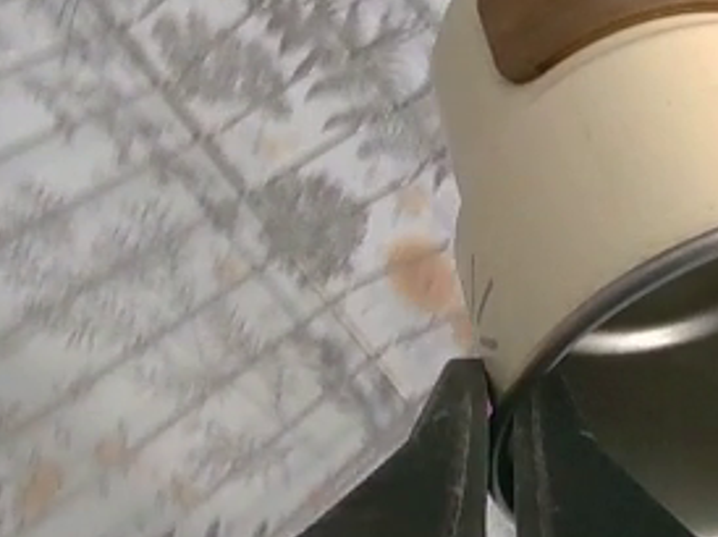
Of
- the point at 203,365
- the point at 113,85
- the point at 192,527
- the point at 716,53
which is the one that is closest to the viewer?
the point at 716,53

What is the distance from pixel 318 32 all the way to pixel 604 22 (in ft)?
1.401

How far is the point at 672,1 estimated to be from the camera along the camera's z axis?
0.455ft

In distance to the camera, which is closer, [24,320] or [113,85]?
[24,320]

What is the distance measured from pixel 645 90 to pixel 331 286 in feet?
1.196

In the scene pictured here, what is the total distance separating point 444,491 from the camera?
0.094m

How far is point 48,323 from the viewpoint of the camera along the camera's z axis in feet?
1.386

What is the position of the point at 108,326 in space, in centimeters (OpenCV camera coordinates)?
(-9.9, 2.3, 43.3)

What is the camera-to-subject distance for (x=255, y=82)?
1.709ft

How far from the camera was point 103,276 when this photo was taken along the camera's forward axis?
0.441 m

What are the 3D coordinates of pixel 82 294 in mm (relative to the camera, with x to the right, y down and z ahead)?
(-109, 10, 434)

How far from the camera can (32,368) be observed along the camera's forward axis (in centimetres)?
41.2

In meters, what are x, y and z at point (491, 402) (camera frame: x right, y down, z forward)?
(0.016, 0.016, 0.126)

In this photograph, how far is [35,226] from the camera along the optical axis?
17.22 inches

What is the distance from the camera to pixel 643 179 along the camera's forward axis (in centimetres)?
12.1

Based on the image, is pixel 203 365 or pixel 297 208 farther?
pixel 297 208

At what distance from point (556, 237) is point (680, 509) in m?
0.061

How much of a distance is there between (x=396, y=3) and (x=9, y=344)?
0.298 m

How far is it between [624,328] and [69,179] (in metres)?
0.324

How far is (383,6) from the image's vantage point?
1.924 feet

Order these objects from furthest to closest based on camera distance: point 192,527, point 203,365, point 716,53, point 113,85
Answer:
1. point 113,85
2. point 203,365
3. point 192,527
4. point 716,53

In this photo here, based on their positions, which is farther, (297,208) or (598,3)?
(297,208)

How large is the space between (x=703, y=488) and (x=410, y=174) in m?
0.388
